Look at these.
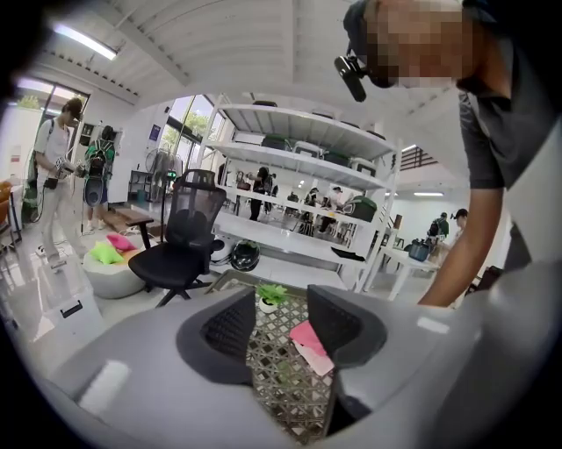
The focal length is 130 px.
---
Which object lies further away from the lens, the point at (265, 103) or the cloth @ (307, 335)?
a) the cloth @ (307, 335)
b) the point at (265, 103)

b

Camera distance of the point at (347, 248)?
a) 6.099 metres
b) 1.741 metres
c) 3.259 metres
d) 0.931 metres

b

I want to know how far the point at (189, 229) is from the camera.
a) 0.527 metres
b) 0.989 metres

b

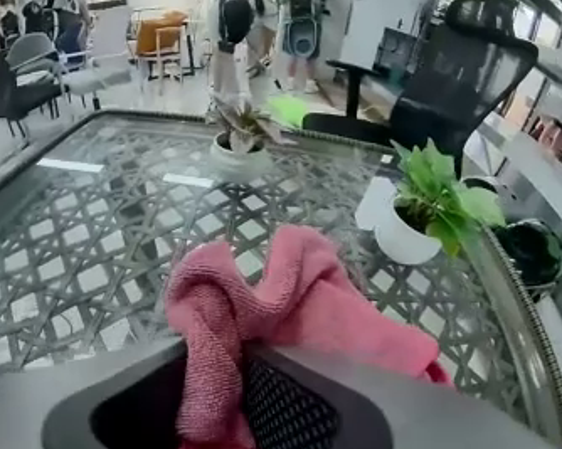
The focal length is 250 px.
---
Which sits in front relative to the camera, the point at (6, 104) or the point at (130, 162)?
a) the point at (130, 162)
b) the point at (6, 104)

a

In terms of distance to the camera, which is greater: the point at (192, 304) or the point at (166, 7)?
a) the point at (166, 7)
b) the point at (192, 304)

a

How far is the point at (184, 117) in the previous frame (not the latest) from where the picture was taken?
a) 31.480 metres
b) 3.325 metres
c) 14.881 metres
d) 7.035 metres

b

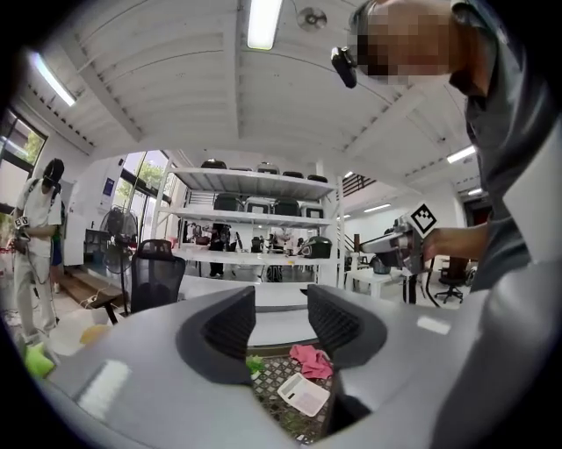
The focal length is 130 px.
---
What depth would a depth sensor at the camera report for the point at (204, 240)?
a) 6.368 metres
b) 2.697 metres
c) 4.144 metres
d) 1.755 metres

b

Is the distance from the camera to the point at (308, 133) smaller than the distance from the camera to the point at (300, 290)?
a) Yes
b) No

b

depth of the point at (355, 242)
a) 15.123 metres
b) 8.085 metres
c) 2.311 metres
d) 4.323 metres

d

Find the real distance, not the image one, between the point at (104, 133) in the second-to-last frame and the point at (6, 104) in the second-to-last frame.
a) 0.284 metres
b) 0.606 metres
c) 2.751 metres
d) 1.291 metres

d

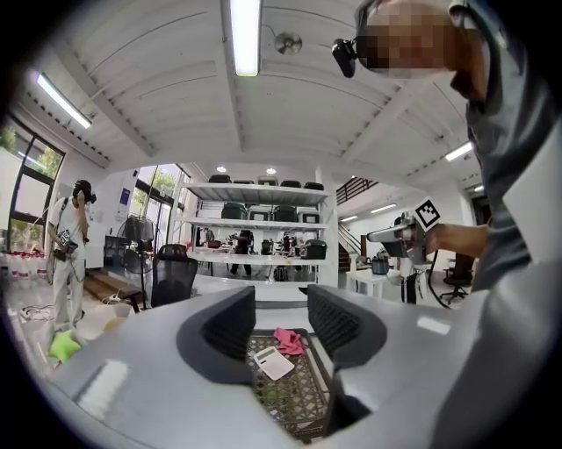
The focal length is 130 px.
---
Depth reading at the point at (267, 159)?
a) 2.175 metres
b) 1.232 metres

a

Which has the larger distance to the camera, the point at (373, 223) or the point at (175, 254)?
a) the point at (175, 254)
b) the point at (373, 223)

b

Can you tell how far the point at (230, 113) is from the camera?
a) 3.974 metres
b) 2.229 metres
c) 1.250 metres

c

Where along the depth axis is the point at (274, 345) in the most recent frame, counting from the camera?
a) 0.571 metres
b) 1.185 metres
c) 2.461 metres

a

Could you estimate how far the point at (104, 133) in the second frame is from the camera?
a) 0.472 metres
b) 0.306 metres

b

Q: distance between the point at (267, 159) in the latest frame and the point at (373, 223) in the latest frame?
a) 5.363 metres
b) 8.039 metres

a

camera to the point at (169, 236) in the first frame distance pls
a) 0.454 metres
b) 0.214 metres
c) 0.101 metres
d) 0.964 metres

d

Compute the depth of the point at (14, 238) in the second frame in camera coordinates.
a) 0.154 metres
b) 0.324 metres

a

